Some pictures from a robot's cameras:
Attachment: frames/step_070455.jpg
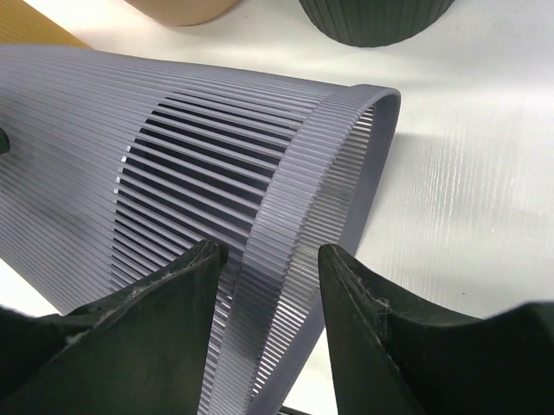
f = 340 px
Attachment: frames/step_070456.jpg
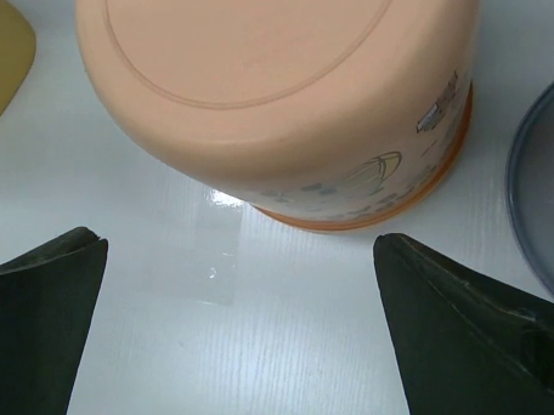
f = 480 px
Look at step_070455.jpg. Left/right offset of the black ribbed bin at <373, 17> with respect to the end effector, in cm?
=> Roughly 9.0cm to the right for the black ribbed bin at <373, 17>.
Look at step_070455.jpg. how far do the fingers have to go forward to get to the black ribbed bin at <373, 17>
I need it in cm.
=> Looks like 24.0cm.
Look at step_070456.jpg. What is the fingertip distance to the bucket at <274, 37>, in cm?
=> 9.8cm.
